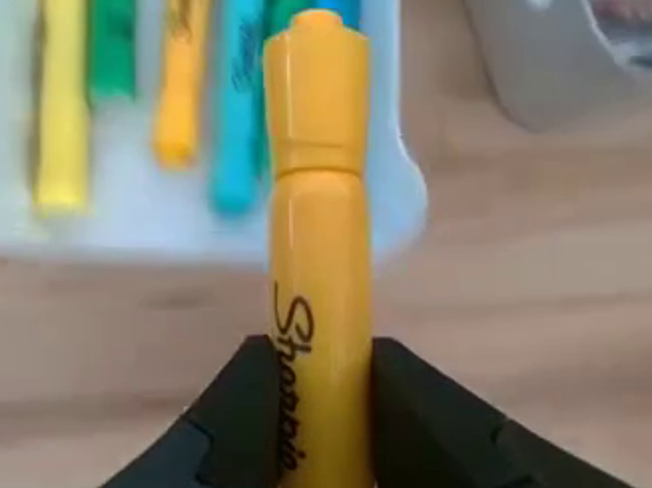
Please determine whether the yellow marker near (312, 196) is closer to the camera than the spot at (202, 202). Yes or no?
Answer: yes
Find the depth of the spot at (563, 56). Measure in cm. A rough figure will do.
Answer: Around 22 centimeters.
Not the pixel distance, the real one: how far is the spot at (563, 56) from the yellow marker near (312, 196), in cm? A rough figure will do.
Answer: 16 centimeters or so.
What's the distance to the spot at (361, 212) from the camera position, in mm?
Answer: The spot at (361, 212) sits about 101 millimeters away.
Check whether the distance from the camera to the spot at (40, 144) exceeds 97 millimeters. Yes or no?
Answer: yes
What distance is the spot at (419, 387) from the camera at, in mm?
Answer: Estimated at 86 millimeters.
